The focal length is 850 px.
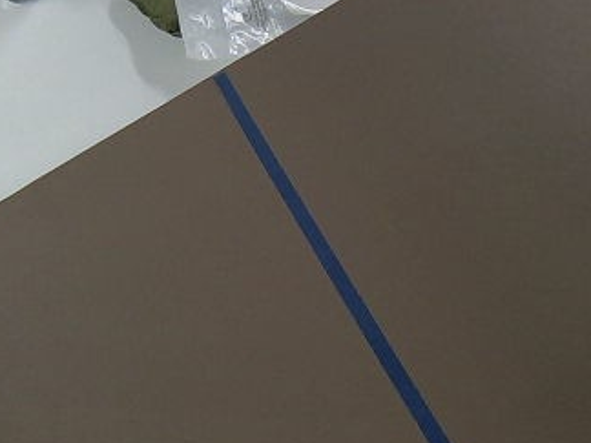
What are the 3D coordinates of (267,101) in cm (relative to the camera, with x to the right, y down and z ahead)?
(-2.0, -8.3, 59.6)

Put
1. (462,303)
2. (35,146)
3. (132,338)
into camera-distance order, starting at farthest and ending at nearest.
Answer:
(35,146)
(132,338)
(462,303)

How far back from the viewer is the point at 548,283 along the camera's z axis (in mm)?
477

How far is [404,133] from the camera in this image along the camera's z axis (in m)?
0.552

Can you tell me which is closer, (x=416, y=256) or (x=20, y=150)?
(x=416, y=256)

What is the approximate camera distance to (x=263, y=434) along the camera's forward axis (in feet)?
1.571

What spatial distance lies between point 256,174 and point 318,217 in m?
0.058

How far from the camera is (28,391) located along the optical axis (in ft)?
1.752

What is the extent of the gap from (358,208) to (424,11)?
6.25 inches

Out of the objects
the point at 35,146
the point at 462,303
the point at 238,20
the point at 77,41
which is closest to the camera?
the point at 462,303

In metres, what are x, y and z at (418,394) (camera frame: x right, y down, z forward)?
(0.068, 0.096, 0.466)

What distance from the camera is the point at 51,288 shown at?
56.8 centimetres

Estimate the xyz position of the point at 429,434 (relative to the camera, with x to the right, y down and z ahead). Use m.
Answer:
(0.073, 0.116, 0.454)

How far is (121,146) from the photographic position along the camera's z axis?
2.007 feet

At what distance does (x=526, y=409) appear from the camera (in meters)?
0.446

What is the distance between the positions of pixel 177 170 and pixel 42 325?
13.8cm

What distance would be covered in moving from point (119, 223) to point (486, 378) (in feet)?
0.878

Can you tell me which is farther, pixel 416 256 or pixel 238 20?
pixel 238 20

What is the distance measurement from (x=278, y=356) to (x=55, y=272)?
0.175 metres

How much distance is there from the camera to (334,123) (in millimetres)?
572

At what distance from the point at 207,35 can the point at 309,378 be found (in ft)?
1.118

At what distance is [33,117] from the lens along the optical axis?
2.607ft

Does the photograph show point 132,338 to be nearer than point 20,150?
Yes
